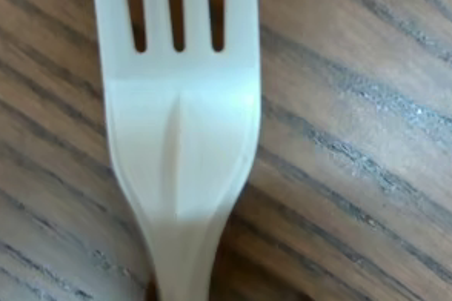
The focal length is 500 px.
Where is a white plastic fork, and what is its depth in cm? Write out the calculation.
Position in the image: (183, 94)
Endpoints: (110, 149), (257, 139)
Apparent size = sqrt((257 - 110)**2 + (149 - 139)**2) = 147 px
Physical size ~ 2.6 cm
Depth = focal length * physical size / apparent size = 500 * 2.6 / 147 = 8.8 cm
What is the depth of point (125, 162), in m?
0.088
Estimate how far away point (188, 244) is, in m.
0.091
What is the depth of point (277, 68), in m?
0.087
